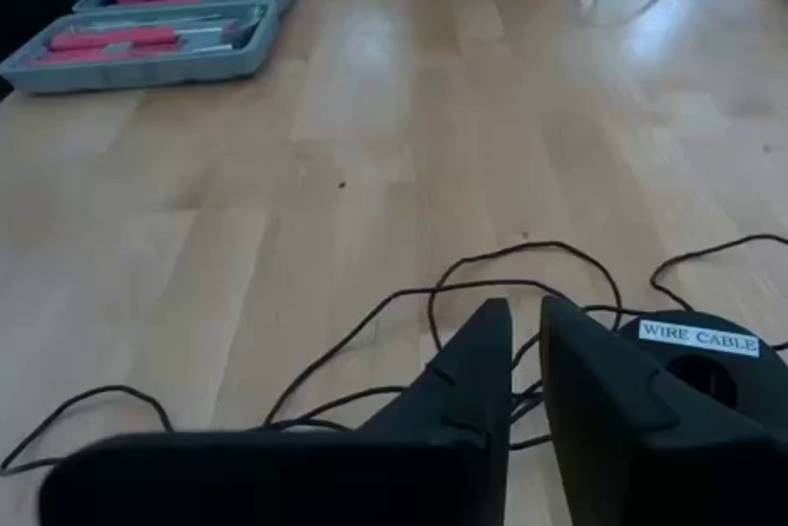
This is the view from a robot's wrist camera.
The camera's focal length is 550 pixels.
- Euclidean distance to the small round black spool from fingertips: 11.0 cm
